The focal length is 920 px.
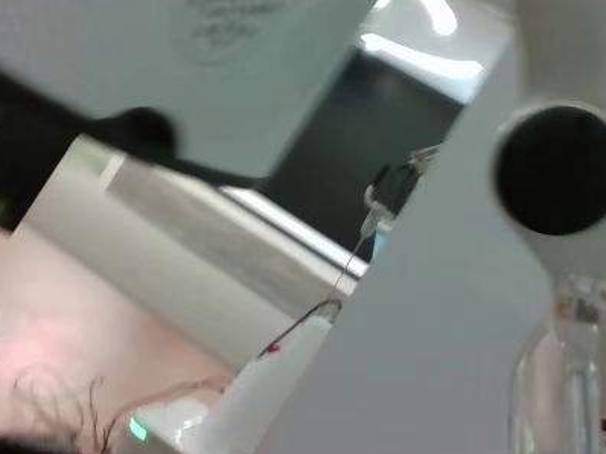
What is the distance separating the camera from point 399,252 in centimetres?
79.0

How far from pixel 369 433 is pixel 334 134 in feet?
9.573

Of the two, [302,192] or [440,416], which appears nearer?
[440,416]

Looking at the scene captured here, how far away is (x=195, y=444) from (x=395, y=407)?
120.8 centimetres

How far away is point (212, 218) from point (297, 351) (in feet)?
6.320

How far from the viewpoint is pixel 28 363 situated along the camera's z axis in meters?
2.323

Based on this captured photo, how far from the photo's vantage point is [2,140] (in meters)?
1.033

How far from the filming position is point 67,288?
2.931 metres

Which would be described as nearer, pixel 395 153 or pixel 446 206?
pixel 446 206

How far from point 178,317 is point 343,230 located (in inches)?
30.29

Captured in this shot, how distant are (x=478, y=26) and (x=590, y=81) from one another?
10.625ft

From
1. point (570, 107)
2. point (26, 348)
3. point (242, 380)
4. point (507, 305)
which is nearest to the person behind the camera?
point (570, 107)

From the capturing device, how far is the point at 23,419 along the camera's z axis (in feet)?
6.779

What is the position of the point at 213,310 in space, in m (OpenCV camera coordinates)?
(-0.318, 0.297, 3.327)

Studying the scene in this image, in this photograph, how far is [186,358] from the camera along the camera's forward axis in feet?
9.756

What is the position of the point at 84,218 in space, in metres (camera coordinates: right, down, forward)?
(-0.785, -0.031, 3.350)

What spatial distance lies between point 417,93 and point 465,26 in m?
0.313

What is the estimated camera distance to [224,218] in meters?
3.755

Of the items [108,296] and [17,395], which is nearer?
[17,395]

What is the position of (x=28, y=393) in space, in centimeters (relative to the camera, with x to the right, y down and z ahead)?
(-63.5, 38.4, 218.7)

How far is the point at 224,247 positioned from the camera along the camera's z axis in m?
3.734

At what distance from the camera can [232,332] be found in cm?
328.3

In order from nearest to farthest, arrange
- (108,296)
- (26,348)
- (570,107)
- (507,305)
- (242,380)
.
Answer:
(570,107) < (507,305) < (242,380) < (26,348) < (108,296)
